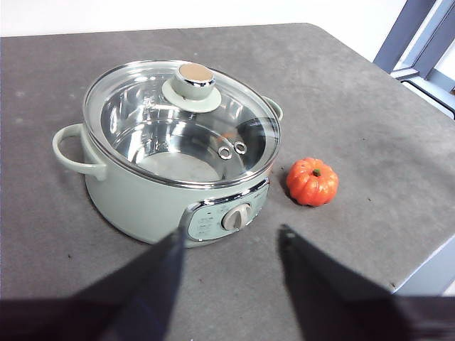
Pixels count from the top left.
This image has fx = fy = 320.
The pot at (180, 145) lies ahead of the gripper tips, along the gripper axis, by 15.5 in.
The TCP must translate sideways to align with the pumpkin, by 4.8 in right.
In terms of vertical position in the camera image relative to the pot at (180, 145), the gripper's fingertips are further down.
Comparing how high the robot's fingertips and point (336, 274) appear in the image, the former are higher.
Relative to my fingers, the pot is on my left.
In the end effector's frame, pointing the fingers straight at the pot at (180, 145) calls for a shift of 3.3 in left and 2.9 in down.
